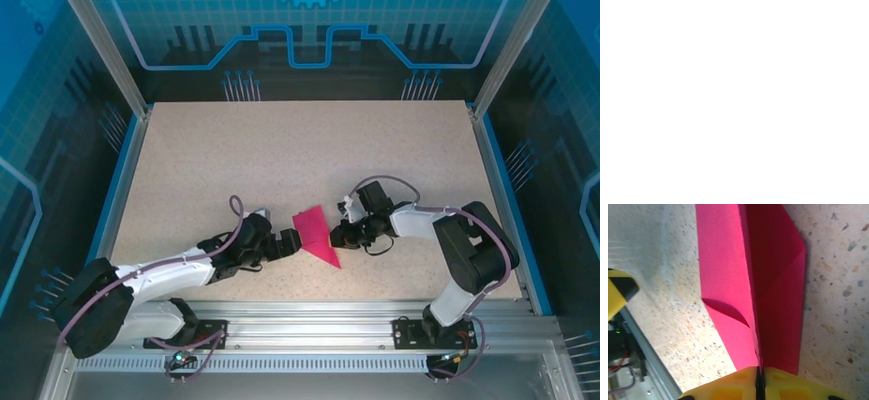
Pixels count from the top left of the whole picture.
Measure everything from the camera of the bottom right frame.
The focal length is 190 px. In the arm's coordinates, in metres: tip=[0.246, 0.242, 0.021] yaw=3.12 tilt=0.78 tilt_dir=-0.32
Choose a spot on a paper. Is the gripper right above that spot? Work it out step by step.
Paper: pixel (723, 258)
Going straight down, the gripper lands at: (780, 362)
Gap right in the picture ≈ -0.043 m
Gap up in the picture ≈ 0.055 m
Picture right, in the arm's axes = (cos(yaw), sin(yaw)) = (cos(3.12), sin(3.12)) = (-1.000, 0.022)
Picture up, in the arm's axes = (-sin(yaw), cos(yaw)) = (-0.022, -1.000)
Move = gap right × picture right + gap up × picture up = -0.043 × (-1.000, 0.022) + 0.055 × (-0.022, -1.000) = (0.042, -0.056) m
Target = tip + move = (0.246, 0.242) + (0.042, -0.056) = (0.288, 0.186) m
Length of the move = √(0.042² + (-0.056)²) = 0.070 m
Lined up (within 0.02 m)? 0.070 ≥ 0.02, so no
